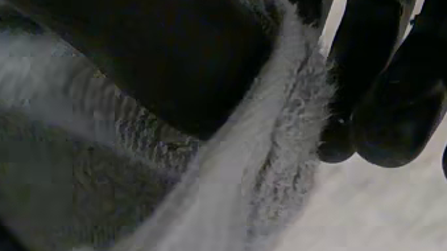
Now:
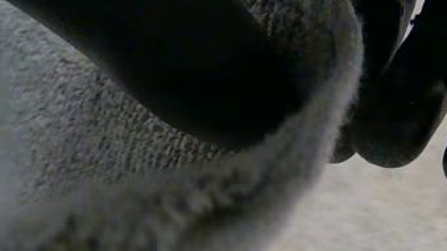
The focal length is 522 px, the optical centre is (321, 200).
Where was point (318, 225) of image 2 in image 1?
out of view
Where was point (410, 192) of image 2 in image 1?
out of view
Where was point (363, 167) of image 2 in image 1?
out of view
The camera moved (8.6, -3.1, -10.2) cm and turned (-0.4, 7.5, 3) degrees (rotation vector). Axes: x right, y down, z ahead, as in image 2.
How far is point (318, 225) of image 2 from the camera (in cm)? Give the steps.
Same point in image 1: out of view, so can't triangulate
Estimated depth ≈ 69.2 cm
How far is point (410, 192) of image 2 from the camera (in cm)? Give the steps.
Same point in image 1: out of view, so can't triangulate
Estimated depth ≈ 66.9 cm
